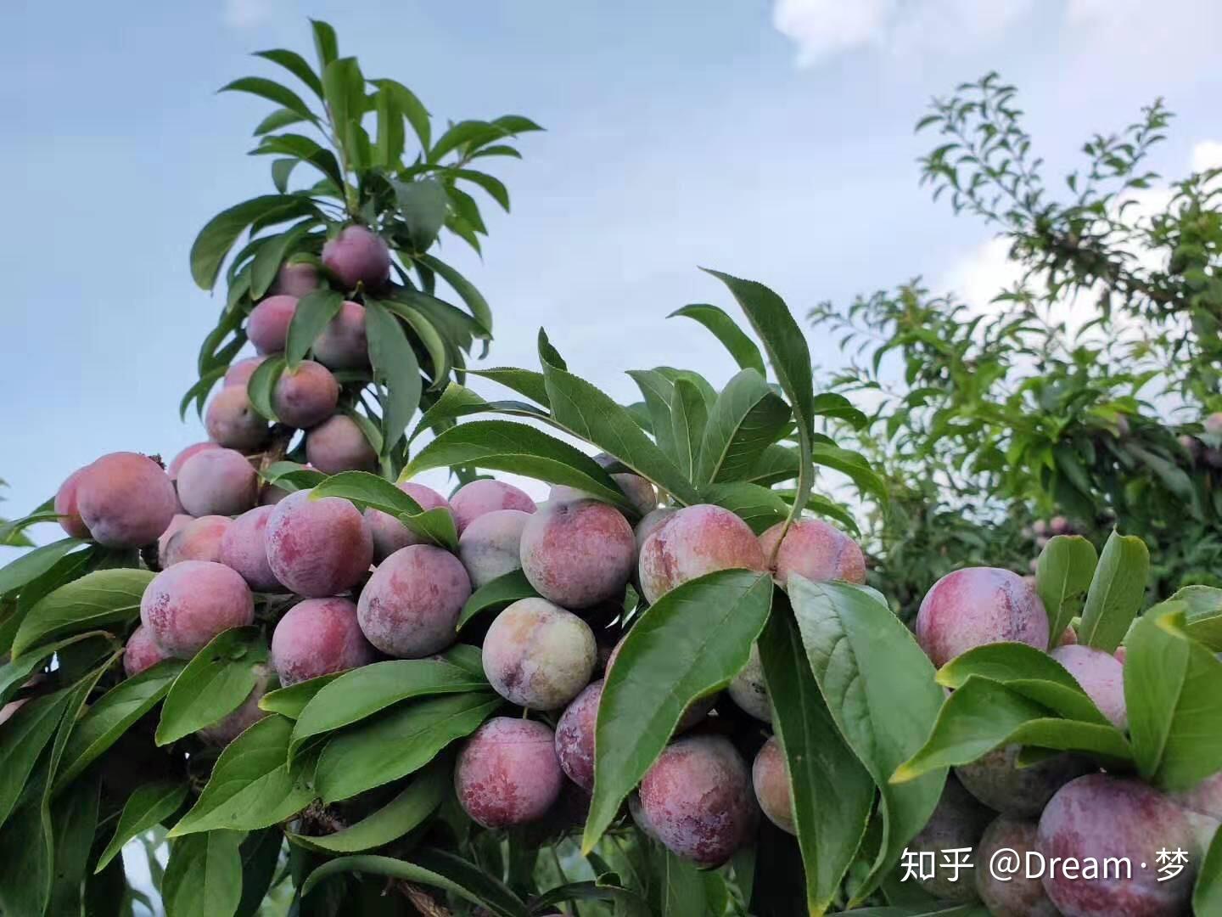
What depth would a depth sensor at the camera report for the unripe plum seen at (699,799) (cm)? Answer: I'd say 53.4 centimeters.
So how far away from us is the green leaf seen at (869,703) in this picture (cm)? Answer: Around 47.0 centimeters.
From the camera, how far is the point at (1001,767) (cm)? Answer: Approximately 49.0 centimeters.
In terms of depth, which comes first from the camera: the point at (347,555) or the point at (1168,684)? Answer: The point at (1168,684), by the look of it.
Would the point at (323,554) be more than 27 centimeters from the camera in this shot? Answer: Yes.
